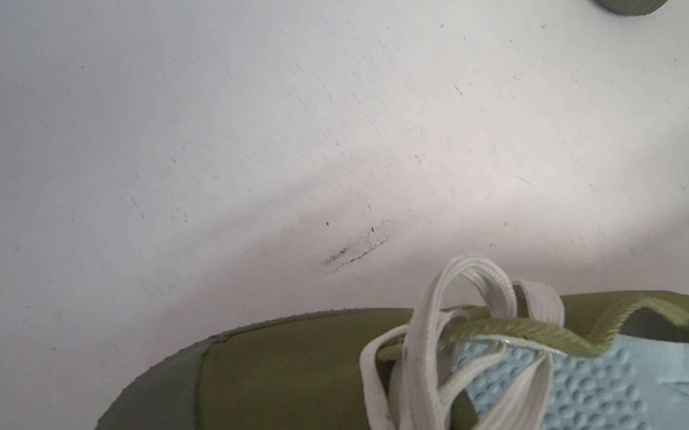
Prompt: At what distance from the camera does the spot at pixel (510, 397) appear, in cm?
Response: 7.6cm or so.

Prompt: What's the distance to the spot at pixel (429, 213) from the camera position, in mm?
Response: 194mm.

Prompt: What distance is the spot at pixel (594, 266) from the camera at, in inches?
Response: Somewhere near 7.2in.

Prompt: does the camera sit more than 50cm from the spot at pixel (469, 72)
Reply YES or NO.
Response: NO

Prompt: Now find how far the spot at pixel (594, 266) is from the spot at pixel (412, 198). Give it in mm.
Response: Just about 108mm.

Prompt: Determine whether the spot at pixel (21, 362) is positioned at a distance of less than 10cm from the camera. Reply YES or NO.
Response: NO

